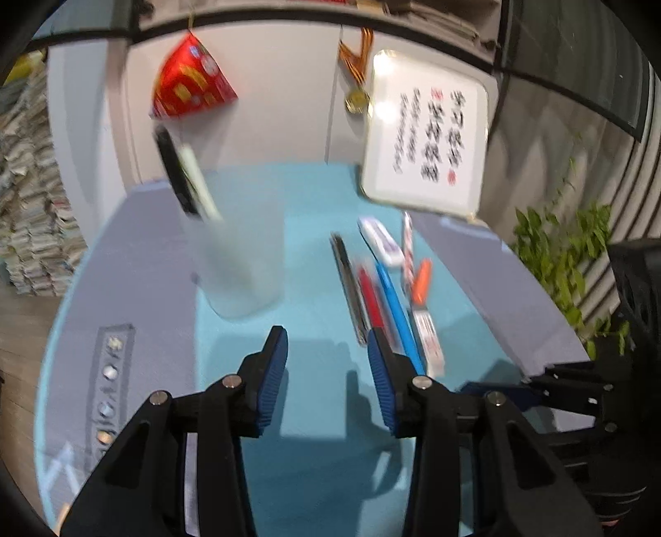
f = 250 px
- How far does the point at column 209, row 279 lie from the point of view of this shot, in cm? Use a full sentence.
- From the lens, the point at column 209, row 279 is about 15.6 centimetres away.
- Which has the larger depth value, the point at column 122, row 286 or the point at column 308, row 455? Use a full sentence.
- Between the point at column 122, row 286 and the point at column 308, row 455, the more distant from the lens is the point at column 122, row 286.
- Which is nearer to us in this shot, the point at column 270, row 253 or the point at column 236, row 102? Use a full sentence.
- Out of the point at column 270, row 253 and the point at column 236, row 102, closest to the camera is the point at column 270, row 253.
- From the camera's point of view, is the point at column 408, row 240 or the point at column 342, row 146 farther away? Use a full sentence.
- Of the point at column 342, row 146 and the point at column 408, row 240, the one farther from the camera is the point at column 342, row 146.
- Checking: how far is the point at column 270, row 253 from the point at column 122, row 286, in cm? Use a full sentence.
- The actual distance between the point at column 270, row 253 and the point at column 122, row 286 is close to 17.1 centimetres.
